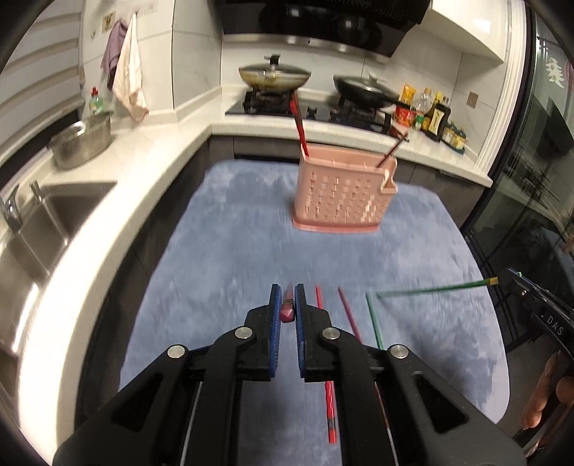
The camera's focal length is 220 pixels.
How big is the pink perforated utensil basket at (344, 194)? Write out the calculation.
Physical size ≈ 15.9 cm
Edge pixels: (340, 232), (351, 149)
Size in the image = √((351 − 340)² + (232 − 149)²) = 84 px
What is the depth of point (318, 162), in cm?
31.9
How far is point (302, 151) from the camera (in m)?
0.33
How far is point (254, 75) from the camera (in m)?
0.70
